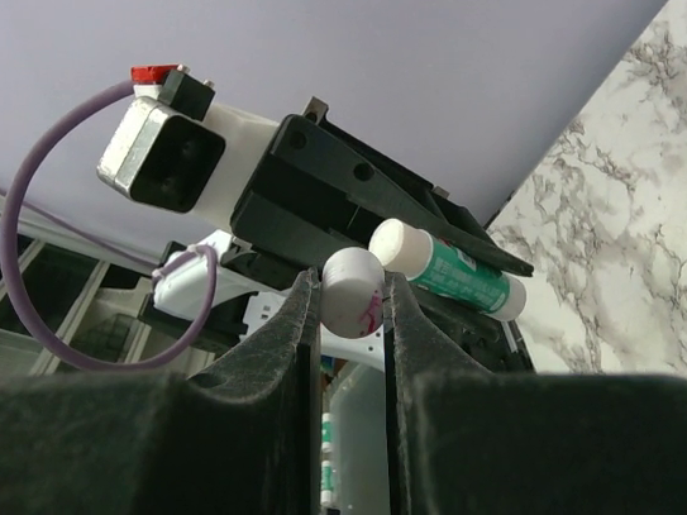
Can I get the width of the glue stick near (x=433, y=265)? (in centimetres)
1.8 centimetres
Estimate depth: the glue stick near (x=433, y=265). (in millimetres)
178 millimetres
